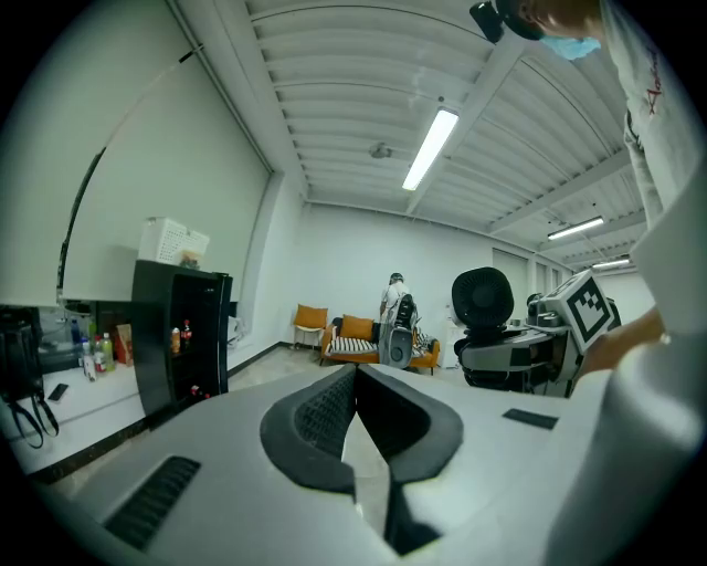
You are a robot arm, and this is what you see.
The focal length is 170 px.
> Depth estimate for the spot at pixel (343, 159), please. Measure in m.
2.100 m
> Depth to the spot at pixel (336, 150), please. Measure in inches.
76.3 in
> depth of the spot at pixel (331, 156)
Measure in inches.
81.1 in
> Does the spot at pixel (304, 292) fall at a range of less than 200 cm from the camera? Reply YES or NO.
NO
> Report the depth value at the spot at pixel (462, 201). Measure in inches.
99.2 in
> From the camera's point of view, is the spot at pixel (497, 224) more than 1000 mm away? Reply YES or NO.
YES
